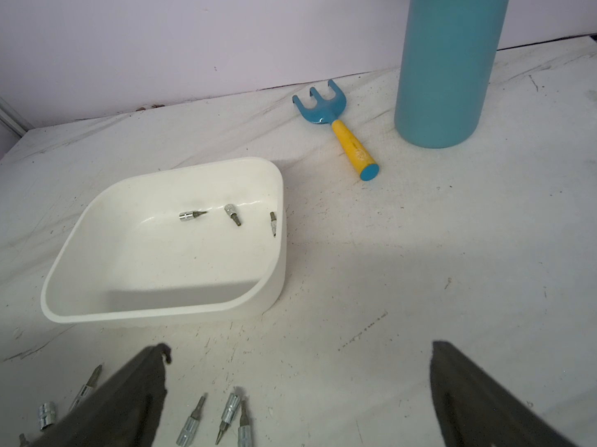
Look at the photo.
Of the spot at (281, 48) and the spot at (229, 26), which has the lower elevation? The spot at (281, 48) is lower.
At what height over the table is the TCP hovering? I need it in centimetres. I'd estimate 16.5 centimeters.
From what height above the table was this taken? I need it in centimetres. It's 26.9 centimeters up.
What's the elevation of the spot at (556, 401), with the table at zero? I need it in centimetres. It's 0.0 centimeters up.
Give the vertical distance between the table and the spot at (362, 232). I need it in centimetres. It's 0.0 centimeters up.
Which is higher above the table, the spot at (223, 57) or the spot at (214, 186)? It's the spot at (223, 57).
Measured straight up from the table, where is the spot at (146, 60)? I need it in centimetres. It's 8.7 centimeters up.
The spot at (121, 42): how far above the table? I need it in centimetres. Its height is 12.3 centimeters.
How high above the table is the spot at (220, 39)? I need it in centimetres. It's 9.7 centimeters up.
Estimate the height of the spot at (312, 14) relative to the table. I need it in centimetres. Its height is 10.3 centimeters.
